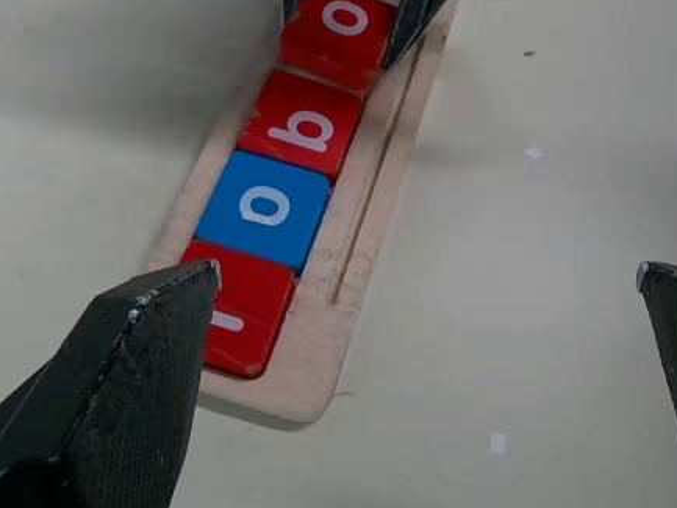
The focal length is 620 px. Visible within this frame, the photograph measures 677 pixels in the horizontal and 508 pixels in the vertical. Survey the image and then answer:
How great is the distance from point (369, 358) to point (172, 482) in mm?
89

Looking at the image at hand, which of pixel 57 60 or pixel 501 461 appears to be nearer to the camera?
pixel 501 461

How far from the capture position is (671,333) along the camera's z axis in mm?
90

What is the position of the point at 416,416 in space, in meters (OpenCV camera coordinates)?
(0.020, 0.042, 0.161)

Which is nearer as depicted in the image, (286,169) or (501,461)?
(501,461)

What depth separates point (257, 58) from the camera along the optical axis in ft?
0.66

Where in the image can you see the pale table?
(610, 96)

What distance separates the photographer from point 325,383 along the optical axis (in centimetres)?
16.2

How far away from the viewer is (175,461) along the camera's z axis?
8.4 centimetres

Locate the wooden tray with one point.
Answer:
(369, 200)

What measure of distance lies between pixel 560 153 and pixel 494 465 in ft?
0.33

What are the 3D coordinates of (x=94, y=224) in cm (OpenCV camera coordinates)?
(-6.7, -0.8, 17.4)

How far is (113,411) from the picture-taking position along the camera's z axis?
0.07 metres

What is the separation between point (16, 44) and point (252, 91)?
7.5 cm

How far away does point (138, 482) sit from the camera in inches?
2.86

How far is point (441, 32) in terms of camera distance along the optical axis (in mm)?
212

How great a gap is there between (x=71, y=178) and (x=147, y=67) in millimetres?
44

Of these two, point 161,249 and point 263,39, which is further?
point 263,39

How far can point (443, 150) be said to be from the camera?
0.19 m
